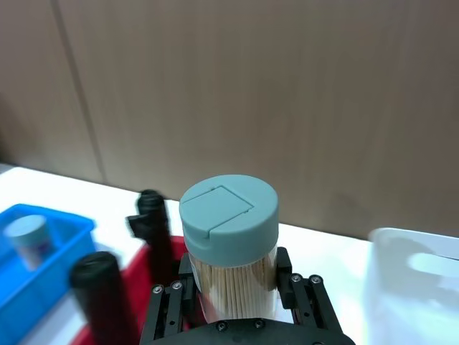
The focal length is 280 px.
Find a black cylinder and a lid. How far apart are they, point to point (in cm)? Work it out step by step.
Black cylinder: pixel (96, 280), depth ≈ 24.2 cm
Lid: pixel (228, 211), depth ≈ 11.9 cm
Gap in the image plane ≈ 13.7 cm
Depth gap = 24.2 - 11.9 = 12.3 cm
Total distance = √(gap in the image plane² + depth gap²) = √(13.7² + 12.3²) = 18.4 cm
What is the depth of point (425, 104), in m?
0.370
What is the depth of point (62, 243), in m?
0.491
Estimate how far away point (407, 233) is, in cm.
34.4
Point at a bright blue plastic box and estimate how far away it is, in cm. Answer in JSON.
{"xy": [29, 294], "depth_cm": 35.6}
